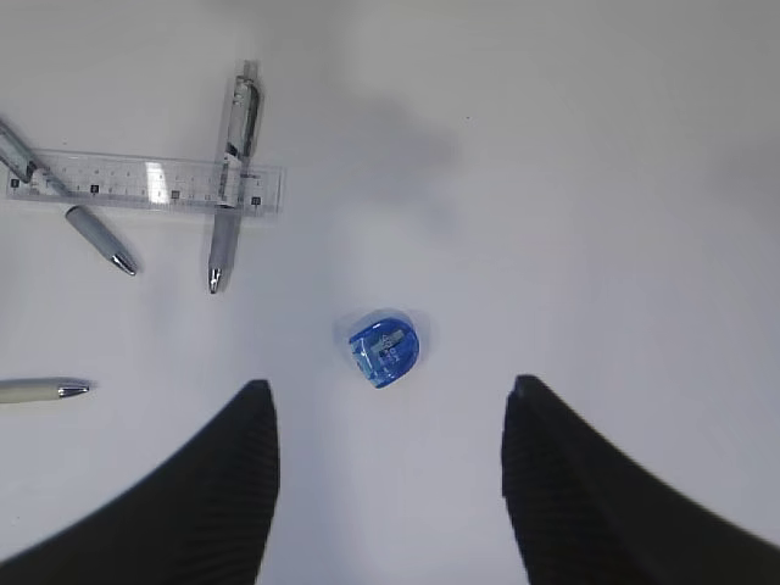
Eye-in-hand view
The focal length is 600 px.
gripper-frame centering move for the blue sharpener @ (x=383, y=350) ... right by 1 mm, down by 122 mm
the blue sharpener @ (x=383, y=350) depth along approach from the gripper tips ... 210 mm
